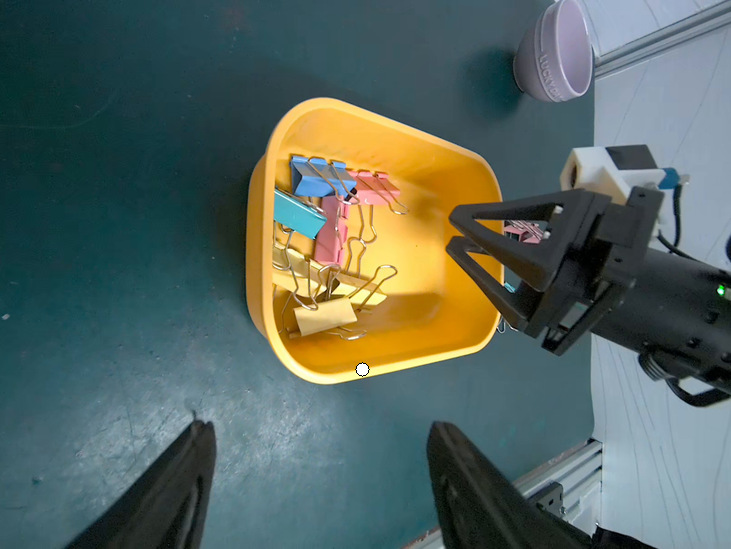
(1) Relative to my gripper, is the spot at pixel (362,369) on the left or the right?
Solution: right
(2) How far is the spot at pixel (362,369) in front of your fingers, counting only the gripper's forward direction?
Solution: 3.2 in
